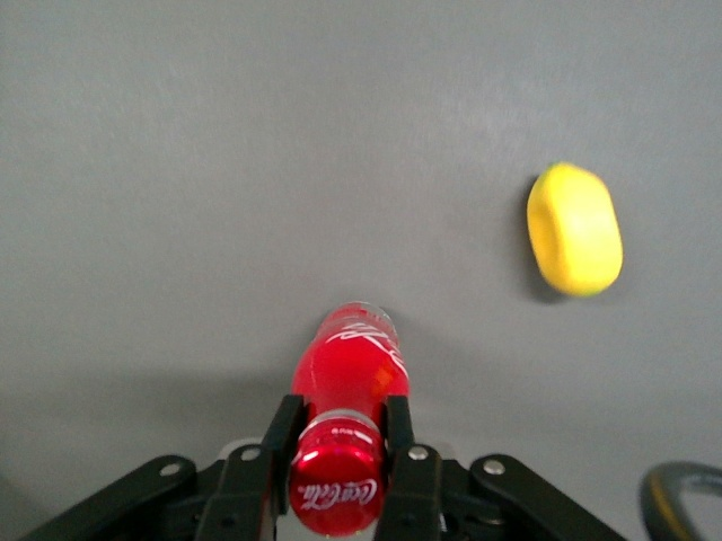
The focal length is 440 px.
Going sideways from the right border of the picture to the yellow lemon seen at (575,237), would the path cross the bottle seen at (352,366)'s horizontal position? no
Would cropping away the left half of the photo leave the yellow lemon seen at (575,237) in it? yes
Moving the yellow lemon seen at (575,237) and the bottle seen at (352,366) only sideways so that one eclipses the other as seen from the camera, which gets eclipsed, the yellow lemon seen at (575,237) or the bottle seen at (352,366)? the yellow lemon
